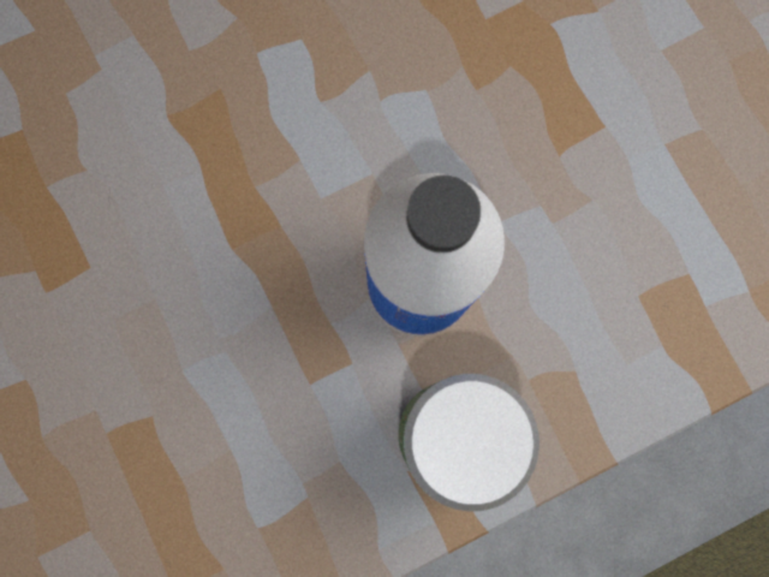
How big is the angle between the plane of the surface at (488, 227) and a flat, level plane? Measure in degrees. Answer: 63 deg
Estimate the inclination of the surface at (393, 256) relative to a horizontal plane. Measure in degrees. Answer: 63 deg
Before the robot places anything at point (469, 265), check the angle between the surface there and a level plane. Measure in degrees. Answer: 63 deg
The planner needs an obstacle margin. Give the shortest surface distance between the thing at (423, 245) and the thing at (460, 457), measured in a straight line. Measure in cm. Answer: 3.0cm
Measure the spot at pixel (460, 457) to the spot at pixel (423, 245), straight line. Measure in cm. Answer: 11.5cm
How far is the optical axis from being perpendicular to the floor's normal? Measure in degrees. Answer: 82 deg
